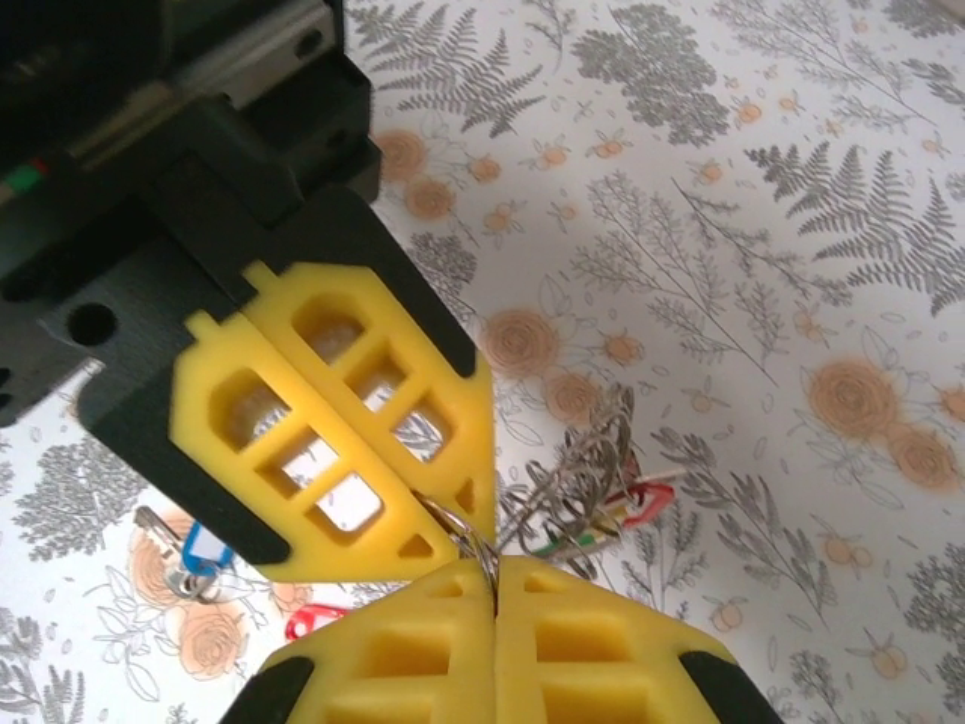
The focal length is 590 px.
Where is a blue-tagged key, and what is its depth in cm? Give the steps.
Location: (205, 554)
Opposite edges: (186, 541), (220, 568)
Apparent size = √((220 − 186)² + (568 − 541)²) = 43 px
True size ≈ 2.1 cm
Depth = focal length × true size / apparent size = 590 × 2.1 / 43 = 28.8 cm
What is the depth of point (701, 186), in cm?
35.2
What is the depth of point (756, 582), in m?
0.265
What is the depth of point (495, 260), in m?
0.333
